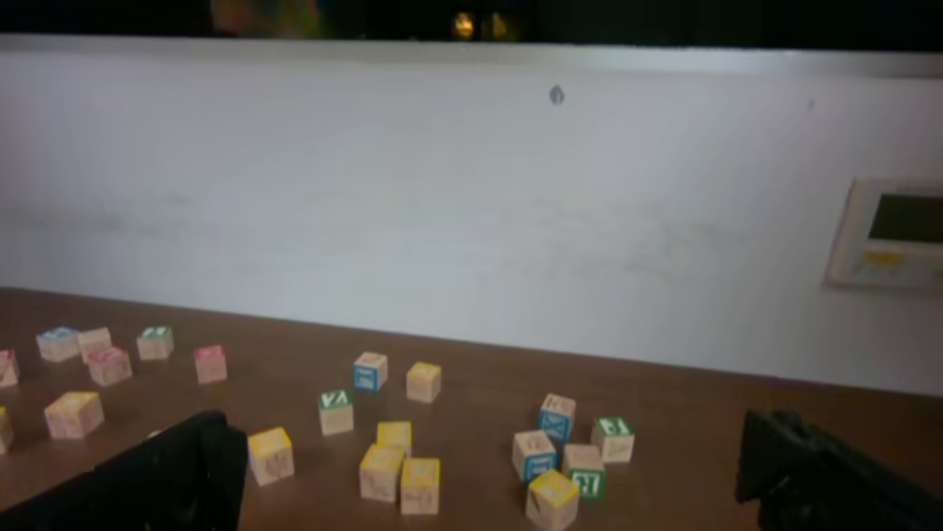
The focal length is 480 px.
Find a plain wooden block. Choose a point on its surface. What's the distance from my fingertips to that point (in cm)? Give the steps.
Where the fingertips would meet: at (466, 439), depth ≈ 9.5 cm
Plain wooden block: at (380, 463), depth ≈ 39.8 cm
Ahead = object depth − fingertip depth = 39.8 − 9.5 = 30.3 cm
Right of the fingertips ≈ -7.2 cm
Down from the fingertips ≈ 13.2 cm
Distance = √(ahead² + right² + down²) = √(30.3² + (-7.2)² + 13.2²) = 33.8 cm
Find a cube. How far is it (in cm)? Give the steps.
Pixel: (270, 443)
Opposite edges: (264, 433), (278, 479)
Size in the image = √((278 − 264)² + (479 − 433)²) = 48 px
Real size ≈ 4.2 cm
Distance from the camera = focal length × real size ÷ size in the image = 480 × 4.2 ÷ 48 = 42.0 cm
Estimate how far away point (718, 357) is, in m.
0.63
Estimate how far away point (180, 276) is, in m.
0.74
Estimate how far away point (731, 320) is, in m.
0.61
